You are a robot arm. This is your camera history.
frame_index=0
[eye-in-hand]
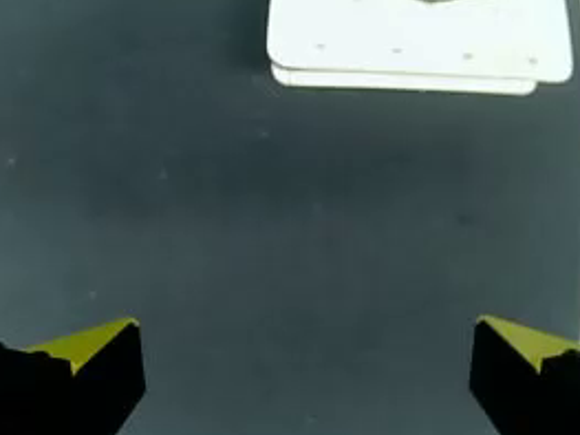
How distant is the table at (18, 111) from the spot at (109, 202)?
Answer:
roughly 0.111 metres
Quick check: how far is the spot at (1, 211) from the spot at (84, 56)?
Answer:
roughly 0.148 metres
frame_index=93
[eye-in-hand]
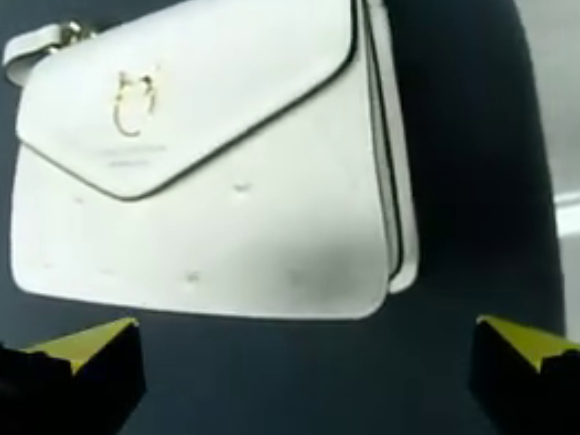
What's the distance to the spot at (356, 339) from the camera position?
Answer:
roughly 0.207 metres
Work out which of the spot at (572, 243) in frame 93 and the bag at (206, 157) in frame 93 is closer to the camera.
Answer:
the bag at (206, 157) in frame 93
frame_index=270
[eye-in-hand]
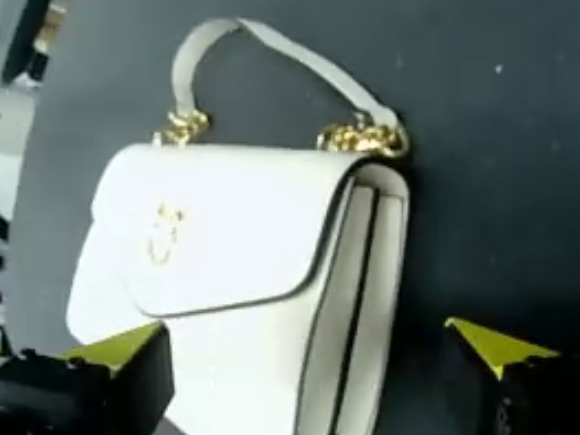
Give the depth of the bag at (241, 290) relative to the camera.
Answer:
roughly 0.173 metres
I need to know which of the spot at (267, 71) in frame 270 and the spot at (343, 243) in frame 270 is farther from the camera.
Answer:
the spot at (267, 71) in frame 270
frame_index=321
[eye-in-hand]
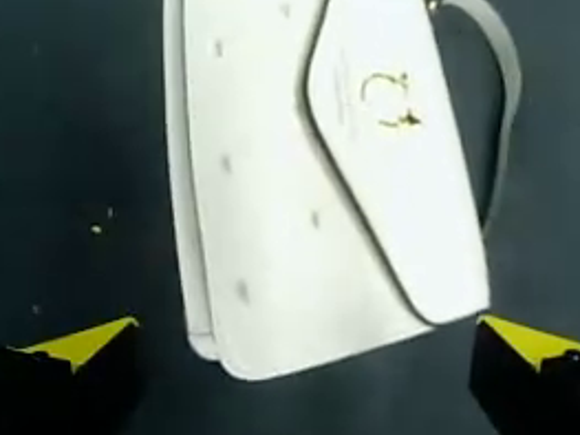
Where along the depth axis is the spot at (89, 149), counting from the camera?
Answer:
roughly 0.199 metres
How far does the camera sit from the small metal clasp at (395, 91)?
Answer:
roughly 0.191 metres
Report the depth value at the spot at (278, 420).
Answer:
roughly 0.207 metres
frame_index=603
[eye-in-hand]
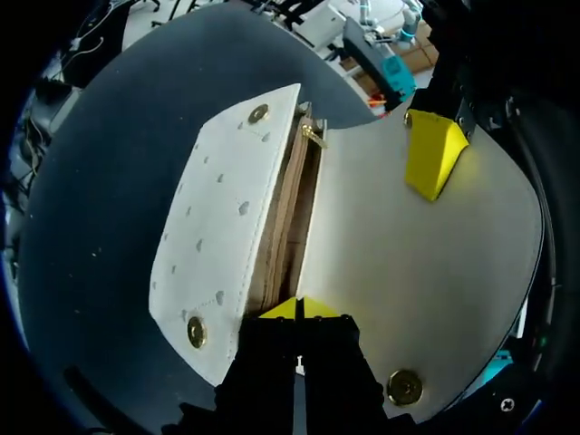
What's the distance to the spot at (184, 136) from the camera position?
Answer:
roughly 0.185 metres
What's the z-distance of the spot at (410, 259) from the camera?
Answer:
roughly 0.089 metres
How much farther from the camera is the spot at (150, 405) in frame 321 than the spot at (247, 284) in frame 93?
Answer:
0.027 metres
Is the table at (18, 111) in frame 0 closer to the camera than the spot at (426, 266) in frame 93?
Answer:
no
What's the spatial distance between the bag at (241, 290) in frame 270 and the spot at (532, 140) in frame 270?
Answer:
roughly 0.124 metres
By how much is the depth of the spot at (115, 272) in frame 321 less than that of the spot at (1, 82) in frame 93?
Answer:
0.142 metres
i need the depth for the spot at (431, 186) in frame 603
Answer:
roughly 0.076 metres
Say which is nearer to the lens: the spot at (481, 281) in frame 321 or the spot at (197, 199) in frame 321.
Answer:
the spot at (197, 199) in frame 321
